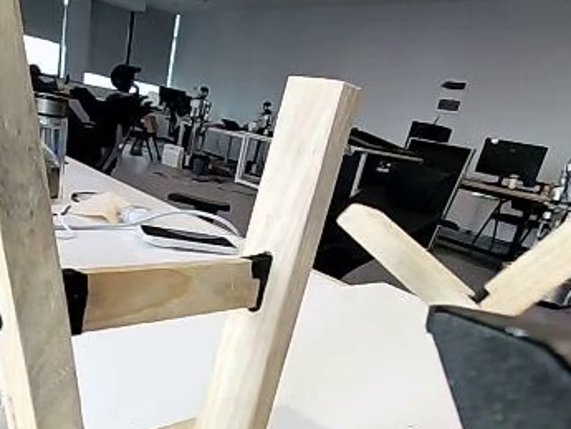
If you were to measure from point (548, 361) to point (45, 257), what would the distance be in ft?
0.460

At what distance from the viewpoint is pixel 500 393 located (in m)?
0.072

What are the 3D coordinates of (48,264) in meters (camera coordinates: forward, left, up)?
(0.154, 0.077, -0.016)

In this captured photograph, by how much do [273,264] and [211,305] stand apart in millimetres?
42

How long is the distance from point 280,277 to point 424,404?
270 mm

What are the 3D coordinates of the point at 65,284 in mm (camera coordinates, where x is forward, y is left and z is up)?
(170, 79, -24)

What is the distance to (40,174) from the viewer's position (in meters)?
0.150

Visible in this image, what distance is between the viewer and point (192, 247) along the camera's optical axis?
2.549 feet

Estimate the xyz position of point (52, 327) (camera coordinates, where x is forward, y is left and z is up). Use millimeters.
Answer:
(157, 79, -38)

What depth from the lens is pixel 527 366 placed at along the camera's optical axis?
6.8 cm

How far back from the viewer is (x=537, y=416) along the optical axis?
6.5 centimetres

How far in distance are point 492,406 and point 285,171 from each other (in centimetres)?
19.6

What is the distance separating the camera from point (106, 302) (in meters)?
0.186

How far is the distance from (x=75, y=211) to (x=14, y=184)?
0.733m

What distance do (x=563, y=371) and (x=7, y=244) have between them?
144 millimetres

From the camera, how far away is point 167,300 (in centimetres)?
20.8

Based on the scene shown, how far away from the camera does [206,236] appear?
2.705 feet

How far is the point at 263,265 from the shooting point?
250mm
